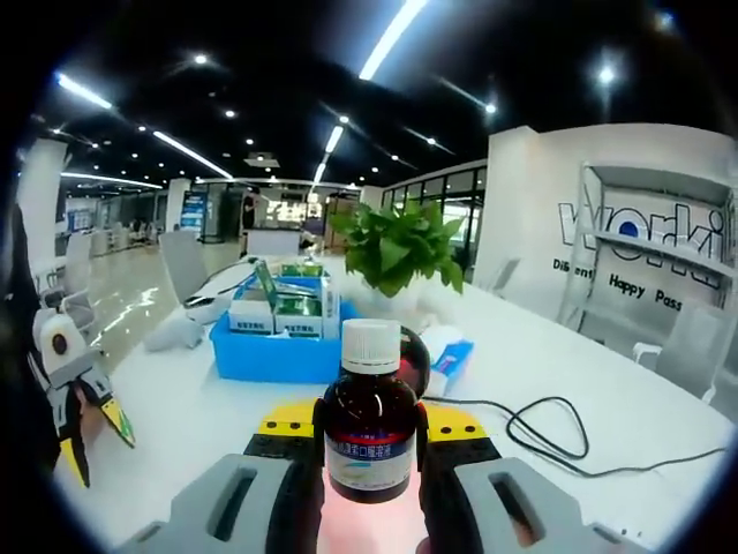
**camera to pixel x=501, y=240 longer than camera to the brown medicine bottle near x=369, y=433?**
yes

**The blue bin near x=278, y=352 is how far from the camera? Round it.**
0.30 meters

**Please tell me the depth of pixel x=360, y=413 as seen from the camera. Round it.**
0.09 meters

